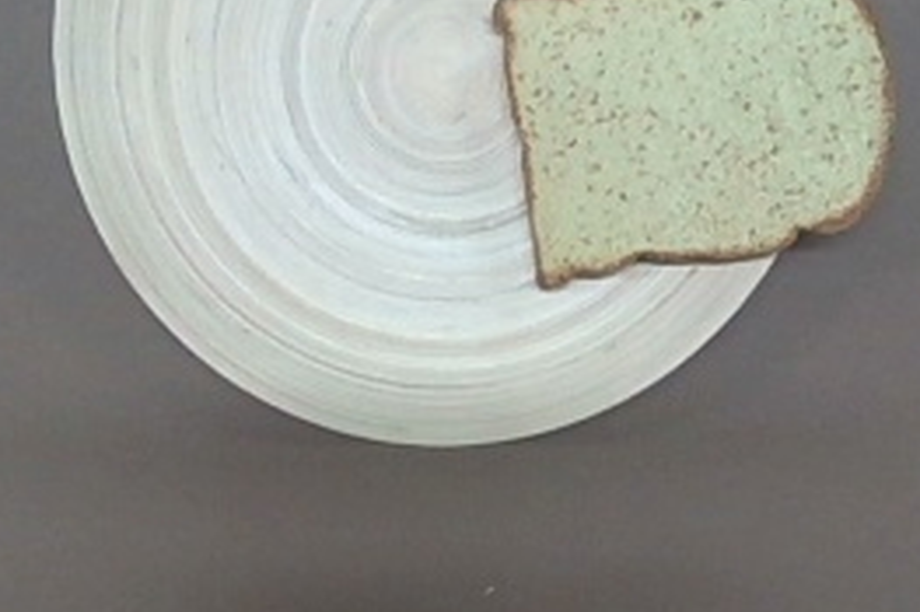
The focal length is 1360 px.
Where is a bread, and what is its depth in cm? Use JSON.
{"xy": [708, 113], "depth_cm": 50.9}
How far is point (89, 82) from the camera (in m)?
0.521
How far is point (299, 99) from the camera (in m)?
0.544
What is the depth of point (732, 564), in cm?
59.3
